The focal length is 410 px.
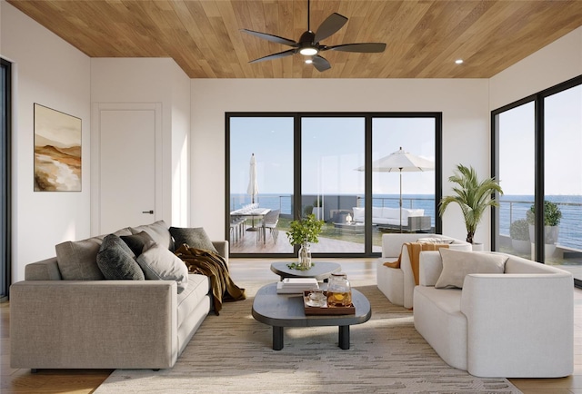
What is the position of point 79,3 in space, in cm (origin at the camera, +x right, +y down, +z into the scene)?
(-211, -194, 409)

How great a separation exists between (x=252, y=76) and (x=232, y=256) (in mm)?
3067

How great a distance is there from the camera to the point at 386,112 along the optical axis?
701cm

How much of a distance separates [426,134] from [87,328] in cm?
612

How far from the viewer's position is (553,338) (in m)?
2.54

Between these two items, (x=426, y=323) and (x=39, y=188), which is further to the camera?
(x=39, y=188)

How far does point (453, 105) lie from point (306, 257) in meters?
4.36

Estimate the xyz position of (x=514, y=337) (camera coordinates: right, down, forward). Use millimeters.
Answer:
(1383, 871, 2539)

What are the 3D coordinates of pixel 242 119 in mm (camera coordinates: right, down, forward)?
(-843, -1347, 7098)

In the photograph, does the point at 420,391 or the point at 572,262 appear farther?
the point at 572,262

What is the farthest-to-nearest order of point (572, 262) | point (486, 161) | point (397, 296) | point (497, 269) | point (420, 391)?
point (486, 161)
point (572, 262)
point (397, 296)
point (497, 269)
point (420, 391)

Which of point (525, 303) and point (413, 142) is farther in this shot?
point (413, 142)

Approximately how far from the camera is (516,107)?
20.7 ft

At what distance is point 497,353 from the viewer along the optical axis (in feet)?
8.39

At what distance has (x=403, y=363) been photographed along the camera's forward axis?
2785 millimetres

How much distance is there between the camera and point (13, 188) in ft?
14.0

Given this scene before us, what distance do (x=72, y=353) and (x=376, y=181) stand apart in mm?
5507

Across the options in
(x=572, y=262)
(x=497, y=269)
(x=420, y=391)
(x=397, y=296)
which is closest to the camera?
(x=420, y=391)

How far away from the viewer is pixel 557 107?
17.4ft

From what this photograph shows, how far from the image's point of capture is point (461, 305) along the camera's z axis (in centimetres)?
268

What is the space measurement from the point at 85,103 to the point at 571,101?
20.9 feet

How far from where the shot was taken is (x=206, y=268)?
3.95 m

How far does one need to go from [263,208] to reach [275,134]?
1.30 meters
